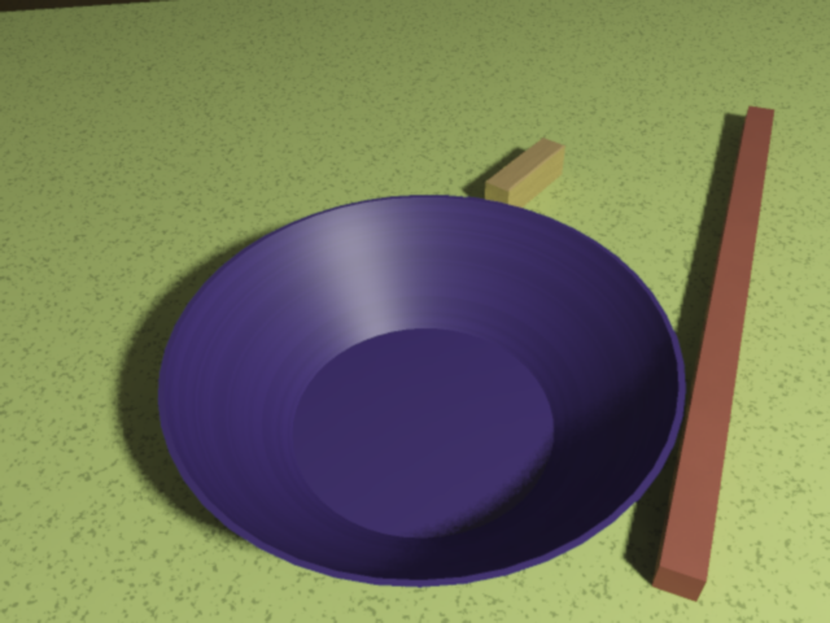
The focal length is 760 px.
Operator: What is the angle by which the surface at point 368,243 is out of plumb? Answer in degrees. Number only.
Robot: 40
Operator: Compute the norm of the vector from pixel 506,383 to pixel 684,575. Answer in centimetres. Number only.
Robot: 9.8
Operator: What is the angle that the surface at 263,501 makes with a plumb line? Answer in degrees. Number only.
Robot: 42
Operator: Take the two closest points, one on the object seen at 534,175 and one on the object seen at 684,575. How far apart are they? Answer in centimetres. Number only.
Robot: 8.5
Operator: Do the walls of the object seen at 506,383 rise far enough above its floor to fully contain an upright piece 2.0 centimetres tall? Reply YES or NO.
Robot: YES.
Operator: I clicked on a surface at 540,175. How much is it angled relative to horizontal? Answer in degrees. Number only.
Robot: 89
